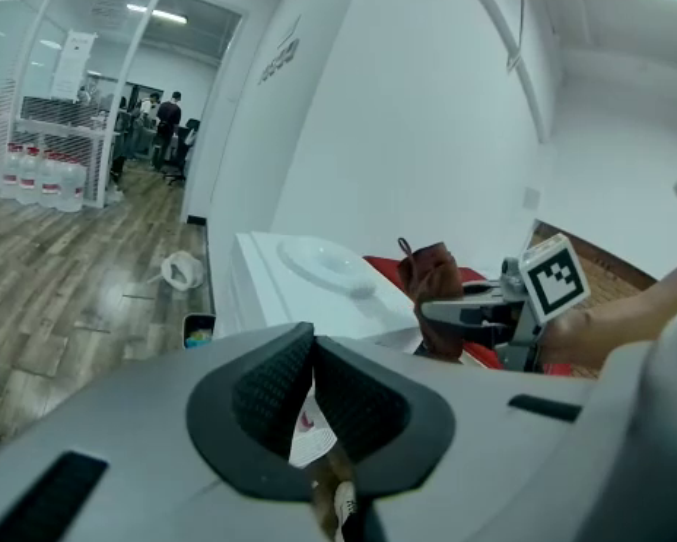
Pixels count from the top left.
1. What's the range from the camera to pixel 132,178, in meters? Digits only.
2.374
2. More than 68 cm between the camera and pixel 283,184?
no
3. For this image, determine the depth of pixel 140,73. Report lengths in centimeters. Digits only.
228.2
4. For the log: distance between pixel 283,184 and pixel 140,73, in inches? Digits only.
220.6
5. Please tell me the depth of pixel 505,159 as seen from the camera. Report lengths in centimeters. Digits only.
121.2
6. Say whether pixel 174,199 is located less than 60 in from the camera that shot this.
no
